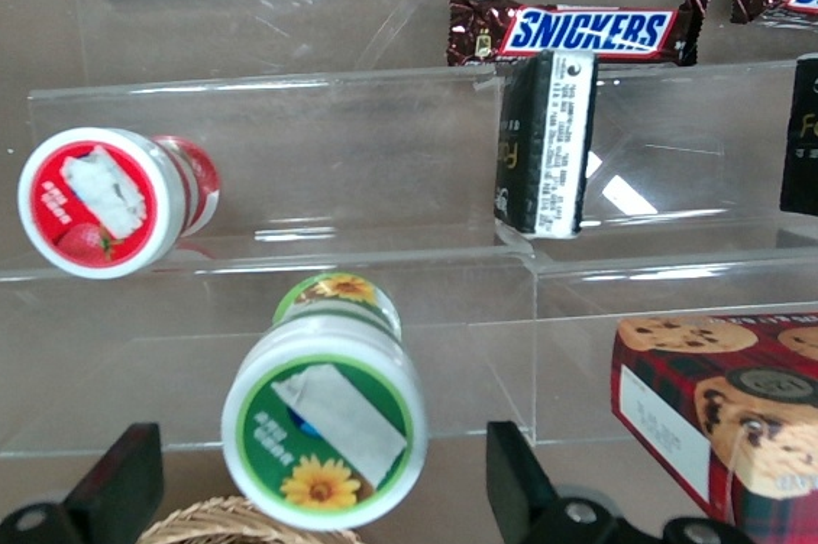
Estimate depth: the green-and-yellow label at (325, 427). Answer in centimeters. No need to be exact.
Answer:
About 14 cm.
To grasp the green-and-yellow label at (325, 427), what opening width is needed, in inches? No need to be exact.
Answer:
It measures about 2 in.
